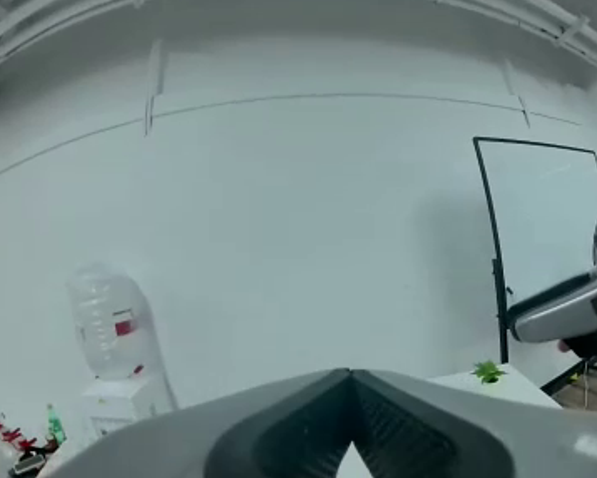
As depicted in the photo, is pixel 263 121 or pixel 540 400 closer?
pixel 540 400

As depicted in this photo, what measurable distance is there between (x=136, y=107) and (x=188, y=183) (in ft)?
1.96

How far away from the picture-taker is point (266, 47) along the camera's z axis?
129.9 centimetres

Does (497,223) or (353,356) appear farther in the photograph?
(353,356)

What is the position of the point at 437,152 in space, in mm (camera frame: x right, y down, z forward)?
(751, -488, 1215)

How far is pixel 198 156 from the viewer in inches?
47.73

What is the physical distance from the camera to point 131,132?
122.9cm

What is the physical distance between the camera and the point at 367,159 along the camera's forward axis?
47.59 inches

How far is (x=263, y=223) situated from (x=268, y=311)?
0.41 m

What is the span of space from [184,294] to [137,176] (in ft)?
2.11

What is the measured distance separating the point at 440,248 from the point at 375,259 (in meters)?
0.36

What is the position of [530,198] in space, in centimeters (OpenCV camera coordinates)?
(108.5, -20.7, 87.9)

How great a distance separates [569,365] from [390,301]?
1585 millimetres

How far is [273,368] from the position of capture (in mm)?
1108

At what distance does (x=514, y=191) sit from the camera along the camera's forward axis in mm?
881

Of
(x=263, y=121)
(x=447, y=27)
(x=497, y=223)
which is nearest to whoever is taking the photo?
(x=497, y=223)

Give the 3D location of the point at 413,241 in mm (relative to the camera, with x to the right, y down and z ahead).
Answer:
(571, 11, 1164)

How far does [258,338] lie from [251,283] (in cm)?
25.6

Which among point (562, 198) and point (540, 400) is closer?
point (540, 400)

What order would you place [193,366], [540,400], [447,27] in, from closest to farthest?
[540,400] < [193,366] < [447,27]

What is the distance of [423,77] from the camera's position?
1.28 metres

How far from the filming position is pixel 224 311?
3.726 feet

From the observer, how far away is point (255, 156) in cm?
121.1
